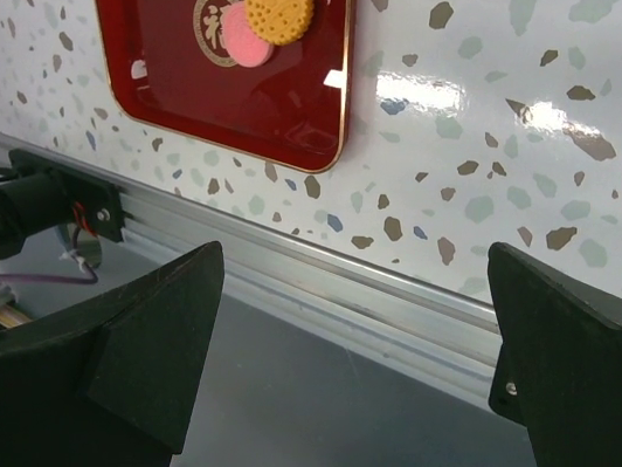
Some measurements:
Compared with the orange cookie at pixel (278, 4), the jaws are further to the right in the image.
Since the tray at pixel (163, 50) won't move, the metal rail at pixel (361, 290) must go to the left in the image to meet it.
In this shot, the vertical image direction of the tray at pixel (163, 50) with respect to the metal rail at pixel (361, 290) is up.
